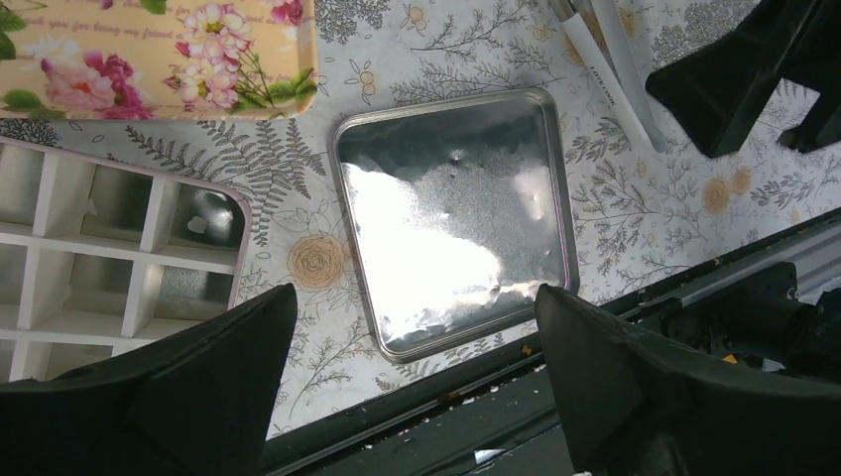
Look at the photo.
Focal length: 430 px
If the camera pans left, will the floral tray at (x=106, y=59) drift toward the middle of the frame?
yes
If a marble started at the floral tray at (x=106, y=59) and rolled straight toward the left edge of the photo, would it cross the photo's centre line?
no
